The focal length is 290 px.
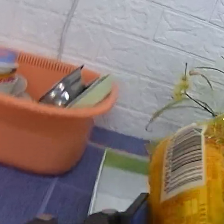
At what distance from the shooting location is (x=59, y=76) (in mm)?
584

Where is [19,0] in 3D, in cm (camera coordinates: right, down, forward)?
(-20.7, -22.8, 56.8)

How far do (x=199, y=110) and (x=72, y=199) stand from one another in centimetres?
34.3

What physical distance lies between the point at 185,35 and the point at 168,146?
0.457m

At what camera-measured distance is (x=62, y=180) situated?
41.4cm

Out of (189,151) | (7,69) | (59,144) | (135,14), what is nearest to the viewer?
(189,151)

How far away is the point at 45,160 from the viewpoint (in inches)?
15.38

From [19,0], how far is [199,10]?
0.372 m

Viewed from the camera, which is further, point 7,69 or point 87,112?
point 7,69

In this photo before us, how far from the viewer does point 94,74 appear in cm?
56.9

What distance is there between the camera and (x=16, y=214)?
0.322 m

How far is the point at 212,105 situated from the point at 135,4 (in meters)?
0.260

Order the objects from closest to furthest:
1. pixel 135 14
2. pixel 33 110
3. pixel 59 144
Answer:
pixel 33 110, pixel 59 144, pixel 135 14

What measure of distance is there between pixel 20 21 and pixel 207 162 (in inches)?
21.92

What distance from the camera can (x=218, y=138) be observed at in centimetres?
14.0

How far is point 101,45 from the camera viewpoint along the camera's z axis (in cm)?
58.1

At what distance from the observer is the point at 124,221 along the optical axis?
0.104 meters

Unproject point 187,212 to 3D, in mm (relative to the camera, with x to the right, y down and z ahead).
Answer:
(30, 42, 115)

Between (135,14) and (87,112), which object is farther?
(135,14)

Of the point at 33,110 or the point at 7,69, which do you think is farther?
the point at 7,69

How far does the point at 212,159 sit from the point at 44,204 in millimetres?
278

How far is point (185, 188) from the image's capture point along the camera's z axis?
0.402ft

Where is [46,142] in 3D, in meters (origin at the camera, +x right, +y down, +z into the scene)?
(-0.086, 0.037, 0.374)
